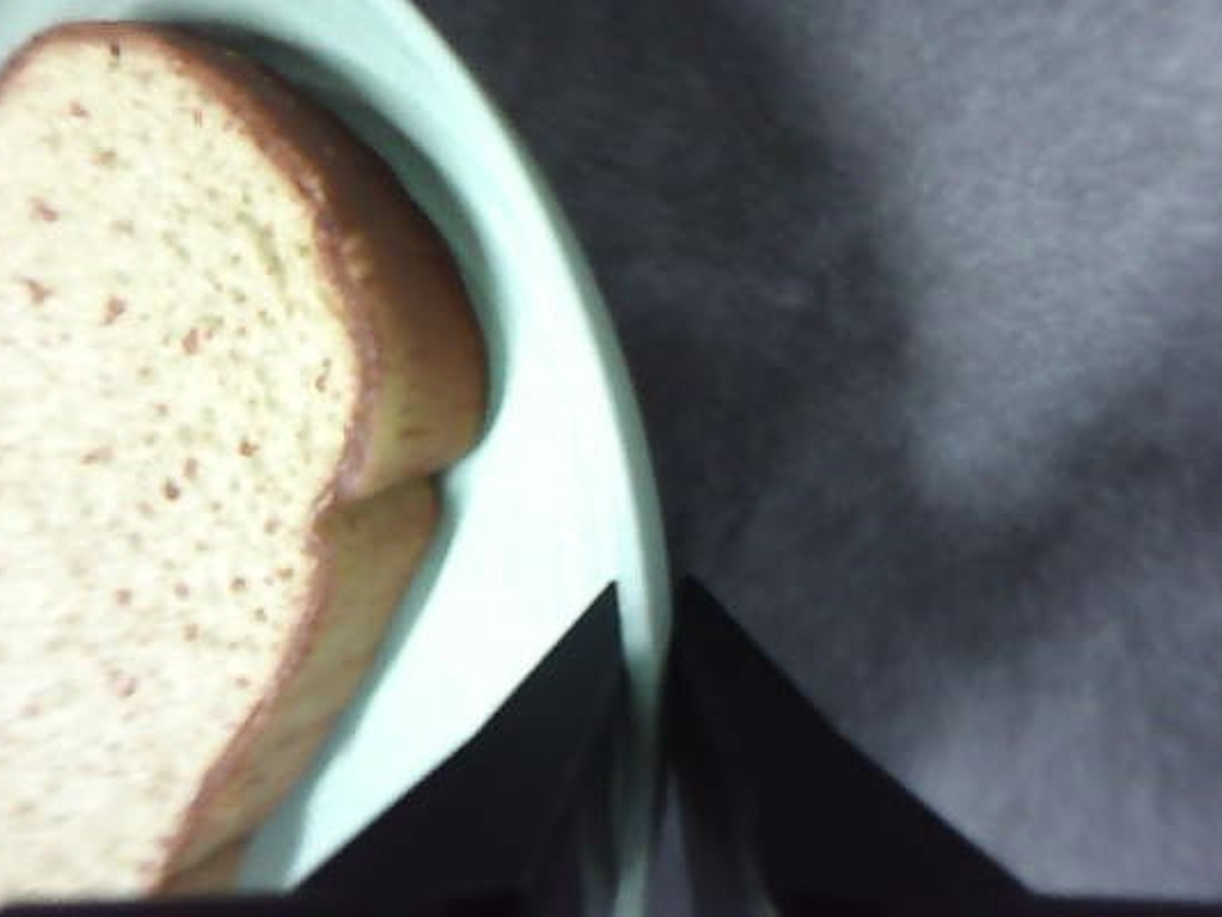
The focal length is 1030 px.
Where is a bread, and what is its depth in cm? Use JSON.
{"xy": [196, 342], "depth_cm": 14.7}
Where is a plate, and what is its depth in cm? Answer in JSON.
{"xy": [551, 503], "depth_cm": 14.2}
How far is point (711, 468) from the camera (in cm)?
14.3
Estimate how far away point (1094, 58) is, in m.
0.121
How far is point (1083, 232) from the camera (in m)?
0.121
